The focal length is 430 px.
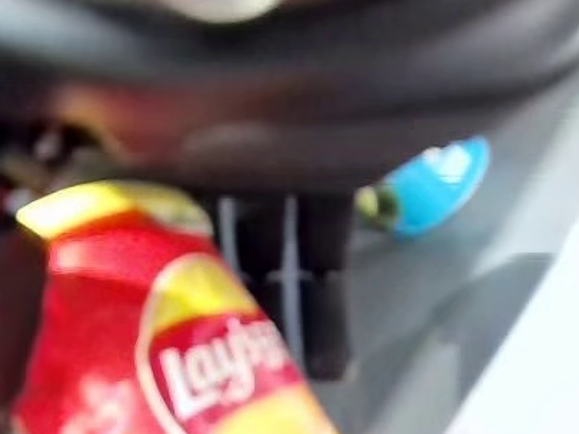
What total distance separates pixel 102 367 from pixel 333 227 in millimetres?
73

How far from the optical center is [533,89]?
0.07 metres

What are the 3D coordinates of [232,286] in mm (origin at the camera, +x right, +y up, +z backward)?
(-11, -13, -82)

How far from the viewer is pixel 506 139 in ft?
0.79

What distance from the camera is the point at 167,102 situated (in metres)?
0.06

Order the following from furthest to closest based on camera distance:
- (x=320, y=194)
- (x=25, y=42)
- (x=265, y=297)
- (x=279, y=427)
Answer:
(x=265, y=297) > (x=320, y=194) > (x=279, y=427) > (x=25, y=42)

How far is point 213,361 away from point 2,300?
33 millimetres

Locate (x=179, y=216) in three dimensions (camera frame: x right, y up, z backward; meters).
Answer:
(-0.021, 0.000, -0.081)

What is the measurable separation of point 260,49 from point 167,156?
0.077 feet

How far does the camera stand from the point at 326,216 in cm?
11.6

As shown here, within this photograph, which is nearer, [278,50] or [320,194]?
[278,50]

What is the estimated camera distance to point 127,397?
0.06m

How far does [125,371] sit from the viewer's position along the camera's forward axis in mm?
62

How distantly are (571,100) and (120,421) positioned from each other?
0.23m

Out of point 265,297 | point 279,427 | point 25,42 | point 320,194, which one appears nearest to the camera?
point 25,42

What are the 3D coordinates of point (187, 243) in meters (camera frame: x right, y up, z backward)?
(-0.019, -0.005, -0.078)

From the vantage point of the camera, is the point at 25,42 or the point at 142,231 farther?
the point at 142,231

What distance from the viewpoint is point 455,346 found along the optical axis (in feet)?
0.65

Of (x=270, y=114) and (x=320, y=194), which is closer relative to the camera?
(x=270, y=114)

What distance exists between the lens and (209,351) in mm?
69

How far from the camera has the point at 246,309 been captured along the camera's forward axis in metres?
0.08

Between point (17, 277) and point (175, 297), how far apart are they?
0.02 metres
